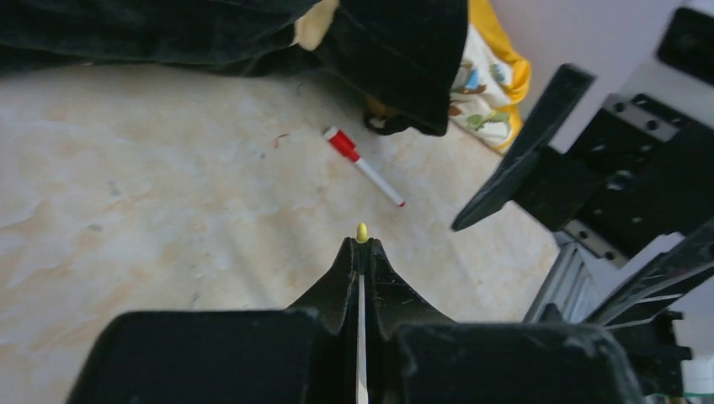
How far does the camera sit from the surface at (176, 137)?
25.0 centimetres
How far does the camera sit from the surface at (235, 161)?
27.5 centimetres
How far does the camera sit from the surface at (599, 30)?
58.3 centimetres
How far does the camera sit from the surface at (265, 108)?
31.0 centimetres
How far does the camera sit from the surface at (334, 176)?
33.9 centimetres
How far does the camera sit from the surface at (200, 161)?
25.7 centimetres
